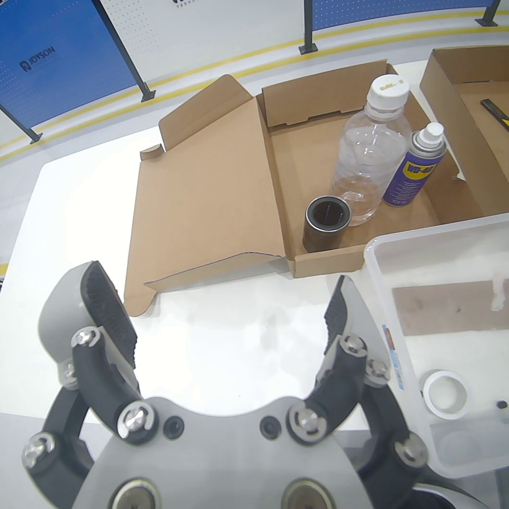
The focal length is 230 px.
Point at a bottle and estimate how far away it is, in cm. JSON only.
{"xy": [370, 164], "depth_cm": 21.8}
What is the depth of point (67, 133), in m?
2.422
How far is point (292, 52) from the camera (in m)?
1.877
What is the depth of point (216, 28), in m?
1.752
